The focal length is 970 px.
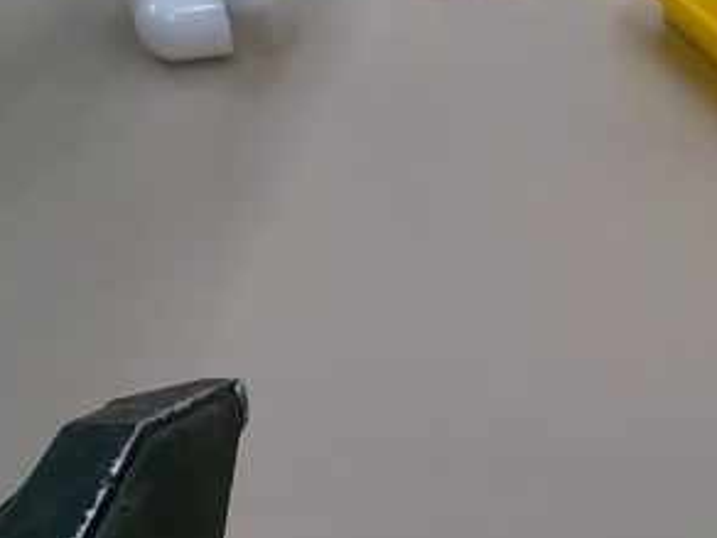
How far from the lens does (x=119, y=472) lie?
2.76 inches

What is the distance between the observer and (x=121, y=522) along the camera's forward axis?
0.068 metres

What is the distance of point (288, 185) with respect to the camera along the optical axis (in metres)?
0.322

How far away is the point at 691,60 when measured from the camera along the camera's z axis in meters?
0.371

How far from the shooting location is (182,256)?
30.0 cm

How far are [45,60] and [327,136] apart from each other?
0.113m

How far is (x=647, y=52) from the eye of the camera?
37.6 centimetres

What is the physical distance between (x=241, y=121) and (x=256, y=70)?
0.031 meters

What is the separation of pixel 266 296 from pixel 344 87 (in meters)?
0.106

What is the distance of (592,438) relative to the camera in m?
0.246

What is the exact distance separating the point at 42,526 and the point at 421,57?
326 millimetres

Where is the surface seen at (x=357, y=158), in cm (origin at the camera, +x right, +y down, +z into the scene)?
(0.0, -3.6, 33.1)

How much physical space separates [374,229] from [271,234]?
0.031m

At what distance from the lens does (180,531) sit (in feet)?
0.260

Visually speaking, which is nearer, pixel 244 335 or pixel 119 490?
pixel 119 490

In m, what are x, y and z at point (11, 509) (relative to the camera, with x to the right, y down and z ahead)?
(-0.023, 0.016, 0.067)

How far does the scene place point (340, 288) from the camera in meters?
0.289

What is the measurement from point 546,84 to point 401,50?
0.187 ft

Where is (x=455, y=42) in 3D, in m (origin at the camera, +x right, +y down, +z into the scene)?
(0.038, -0.086, 0.382)
